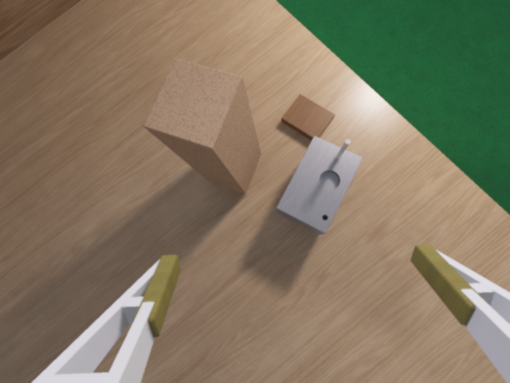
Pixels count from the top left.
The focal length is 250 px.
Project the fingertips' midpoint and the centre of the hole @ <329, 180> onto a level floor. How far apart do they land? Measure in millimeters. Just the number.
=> 102
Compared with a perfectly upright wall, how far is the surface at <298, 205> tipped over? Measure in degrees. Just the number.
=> 90
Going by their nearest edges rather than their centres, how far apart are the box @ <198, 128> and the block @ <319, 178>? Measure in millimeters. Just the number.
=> 56
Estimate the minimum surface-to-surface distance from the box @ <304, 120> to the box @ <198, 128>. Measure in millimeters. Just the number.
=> 63
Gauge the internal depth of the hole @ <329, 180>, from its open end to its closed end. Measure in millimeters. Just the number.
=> 7
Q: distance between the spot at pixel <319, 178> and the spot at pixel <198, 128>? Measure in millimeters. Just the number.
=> 178
